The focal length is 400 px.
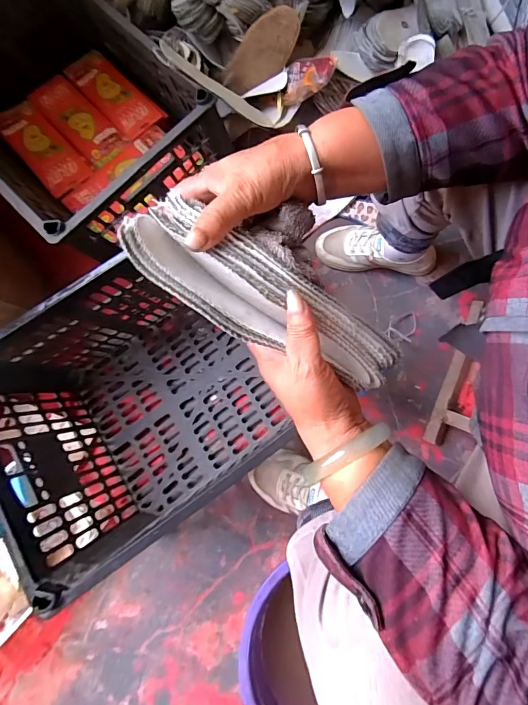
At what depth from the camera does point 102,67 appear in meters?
0.856

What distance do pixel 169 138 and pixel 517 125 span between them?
0.519 metres

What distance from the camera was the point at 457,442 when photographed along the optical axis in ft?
2.466

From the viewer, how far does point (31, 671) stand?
2.863ft

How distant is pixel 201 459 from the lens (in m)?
0.828

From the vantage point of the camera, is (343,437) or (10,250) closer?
(343,437)

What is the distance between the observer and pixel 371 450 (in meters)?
0.303

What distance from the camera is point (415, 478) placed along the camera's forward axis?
0.297 m

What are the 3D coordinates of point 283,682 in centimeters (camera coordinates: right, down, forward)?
(4.8, 48.5, 73.5)

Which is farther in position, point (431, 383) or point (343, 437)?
point (431, 383)

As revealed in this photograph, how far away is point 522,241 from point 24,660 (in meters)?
1.021

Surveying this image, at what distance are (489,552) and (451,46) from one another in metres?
0.805

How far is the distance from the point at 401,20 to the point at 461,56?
519mm

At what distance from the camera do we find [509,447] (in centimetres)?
25.8

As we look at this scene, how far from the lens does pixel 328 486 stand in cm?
31.2

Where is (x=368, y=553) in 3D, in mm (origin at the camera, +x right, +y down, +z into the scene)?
(77, 129, 297)

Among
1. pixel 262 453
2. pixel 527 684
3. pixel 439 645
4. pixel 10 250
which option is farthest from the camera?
pixel 10 250

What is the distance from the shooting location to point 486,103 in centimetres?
24.7

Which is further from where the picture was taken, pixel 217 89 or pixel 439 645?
pixel 217 89

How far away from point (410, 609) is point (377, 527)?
52mm

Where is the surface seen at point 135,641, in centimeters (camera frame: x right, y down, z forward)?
(-19.8, 46.7, 84.4)

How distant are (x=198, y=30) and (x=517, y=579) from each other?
0.889 m

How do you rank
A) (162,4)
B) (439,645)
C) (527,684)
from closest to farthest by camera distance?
(527,684), (439,645), (162,4)
